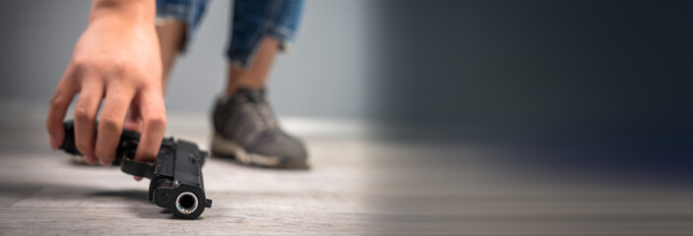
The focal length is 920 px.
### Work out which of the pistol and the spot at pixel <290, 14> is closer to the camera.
It's the pistol.

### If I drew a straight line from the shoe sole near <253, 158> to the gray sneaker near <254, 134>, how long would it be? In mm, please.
Around 44 mm, point to point.

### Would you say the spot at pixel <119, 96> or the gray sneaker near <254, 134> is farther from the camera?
The gray sneaker near <254, 134> is further away.

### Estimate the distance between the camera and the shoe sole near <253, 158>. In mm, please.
Roughly 1393 mm from the viewpoint.

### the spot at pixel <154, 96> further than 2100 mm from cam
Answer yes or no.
No.

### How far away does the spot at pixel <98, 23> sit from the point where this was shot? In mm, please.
Roughly 1052 mm from the viewpoint.

